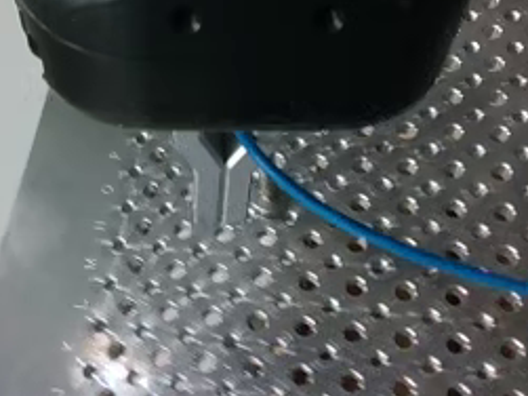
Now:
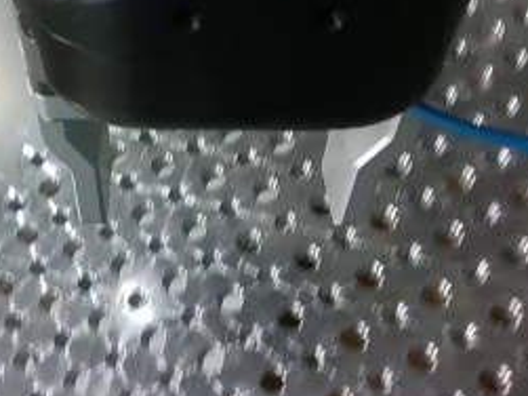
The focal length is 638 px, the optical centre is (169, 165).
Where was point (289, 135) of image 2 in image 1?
[308, 369]
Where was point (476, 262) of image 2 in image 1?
out of view
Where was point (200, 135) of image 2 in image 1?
[229, 377]
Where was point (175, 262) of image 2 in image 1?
out of view
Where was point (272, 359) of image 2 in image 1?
out of view
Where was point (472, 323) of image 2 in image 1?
out of view
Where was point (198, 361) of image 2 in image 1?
out of view
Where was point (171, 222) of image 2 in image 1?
out of view
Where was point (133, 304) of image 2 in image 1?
out of view
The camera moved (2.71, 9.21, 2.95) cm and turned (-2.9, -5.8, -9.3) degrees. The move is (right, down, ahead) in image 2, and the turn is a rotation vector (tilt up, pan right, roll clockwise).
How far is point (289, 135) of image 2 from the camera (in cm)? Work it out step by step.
Same point in image 1: (308, 369)
Lens distortion: small
Corrected for the turn = (308, 369) rotated by (2.9, 5.8, 9.3) degrees = (341, 364)
Parallax in y = 364 - 135 = 229 px
Pixels from centre = 364 - 165 = 199 px
Depth = (focal length * move down - pixels from centre * move ahead) / parallax = (638 * 9.21 - 199 * 2.95) / 229 = (5875.98 - 587.05) / 229 = 5288.93 / 229 = 23.1 cm
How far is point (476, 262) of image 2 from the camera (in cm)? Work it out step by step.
Same point in image 1: out of view, so can't triangulate
Depth: about 20.0 cm
